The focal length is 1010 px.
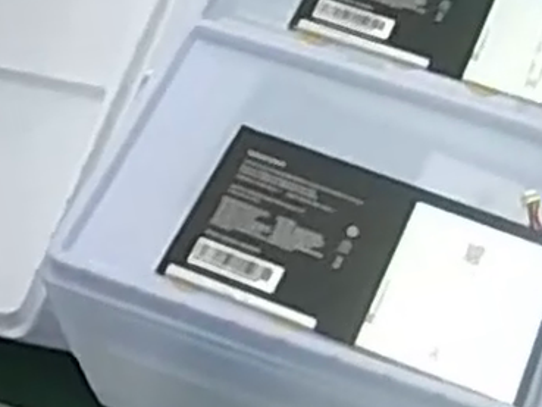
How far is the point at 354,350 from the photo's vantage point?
432 millimetres

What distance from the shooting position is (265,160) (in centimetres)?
49.6

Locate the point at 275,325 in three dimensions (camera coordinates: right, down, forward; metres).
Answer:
(0.002, 0.054, 0.444)

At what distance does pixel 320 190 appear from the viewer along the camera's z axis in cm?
48.5

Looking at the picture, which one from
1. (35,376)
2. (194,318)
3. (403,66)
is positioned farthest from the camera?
(35,376)

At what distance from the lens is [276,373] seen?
452mm

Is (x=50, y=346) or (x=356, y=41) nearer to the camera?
(x=356, y=41)

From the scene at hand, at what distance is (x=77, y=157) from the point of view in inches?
24.52

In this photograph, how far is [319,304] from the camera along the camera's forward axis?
45.0cm

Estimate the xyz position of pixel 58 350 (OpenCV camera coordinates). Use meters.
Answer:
(-0.130, 0.090, 0.618)

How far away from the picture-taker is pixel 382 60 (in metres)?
0.533

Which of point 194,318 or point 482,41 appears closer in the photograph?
point 194,318

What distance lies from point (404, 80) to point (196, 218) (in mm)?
136

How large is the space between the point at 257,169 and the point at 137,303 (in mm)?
90

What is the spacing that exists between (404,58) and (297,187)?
0.101 metres

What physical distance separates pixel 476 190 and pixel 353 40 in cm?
11.3

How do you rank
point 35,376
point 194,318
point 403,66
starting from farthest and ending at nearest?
point 35,376, point 403,66, point 194,318

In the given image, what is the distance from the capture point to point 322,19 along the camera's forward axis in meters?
0.552

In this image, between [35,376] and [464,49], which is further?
[35,376]

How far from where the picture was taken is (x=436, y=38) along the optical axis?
541 mm

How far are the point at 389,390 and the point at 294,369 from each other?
44 mm

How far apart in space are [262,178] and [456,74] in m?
0.121

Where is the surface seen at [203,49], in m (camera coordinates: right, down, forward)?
(-0.036, -0.082, 0.547)
